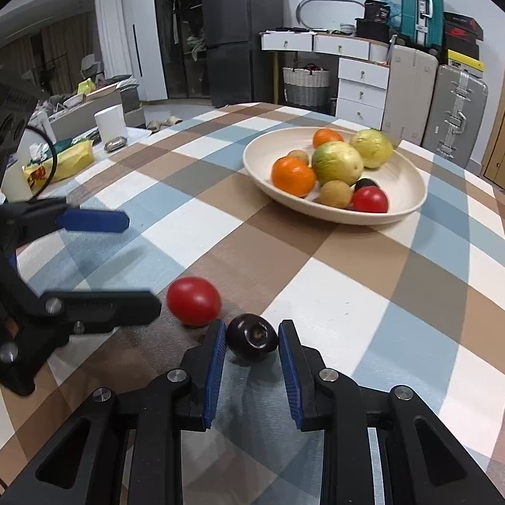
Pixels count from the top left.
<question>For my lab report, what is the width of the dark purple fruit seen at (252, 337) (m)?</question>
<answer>0.024m.</answer>
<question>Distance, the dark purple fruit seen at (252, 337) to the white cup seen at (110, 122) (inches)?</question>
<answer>32.0in.</answer>
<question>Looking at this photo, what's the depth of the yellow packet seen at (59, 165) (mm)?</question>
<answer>500mm.</answer>
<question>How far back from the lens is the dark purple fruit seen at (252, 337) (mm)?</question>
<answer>123mm.</answer>
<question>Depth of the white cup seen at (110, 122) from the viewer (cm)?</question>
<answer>59.9cm.</answer>
